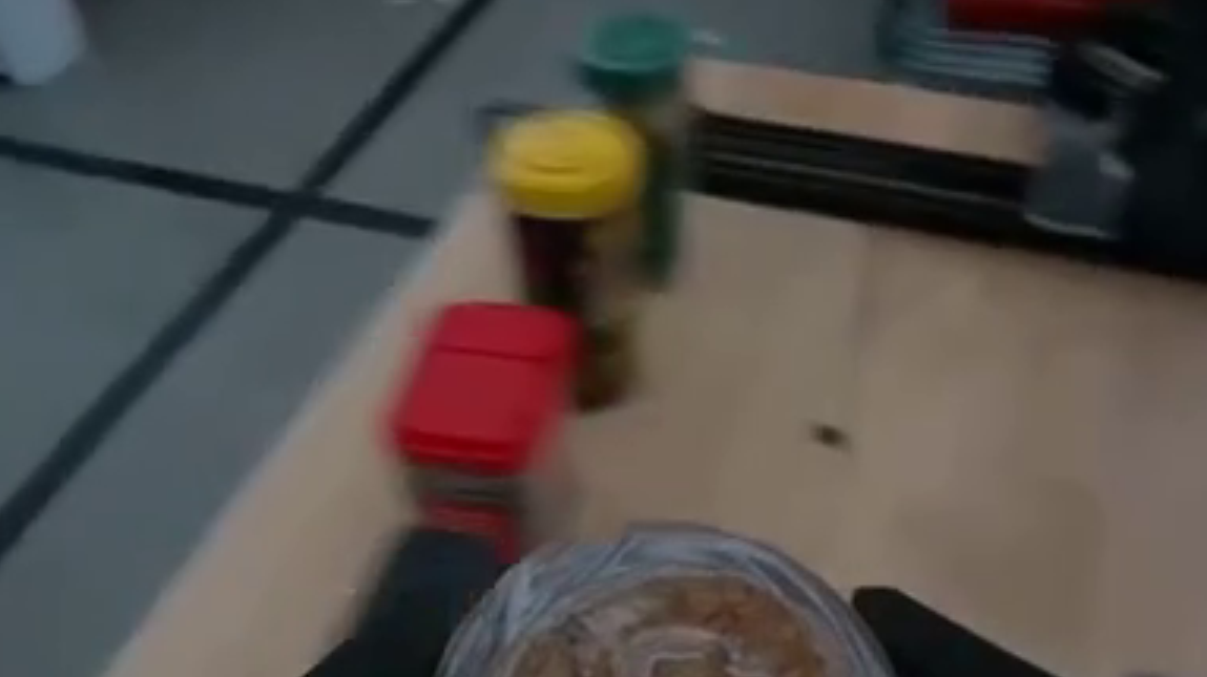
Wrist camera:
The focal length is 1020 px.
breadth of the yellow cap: 1.9 in
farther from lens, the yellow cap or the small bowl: The yellow cap
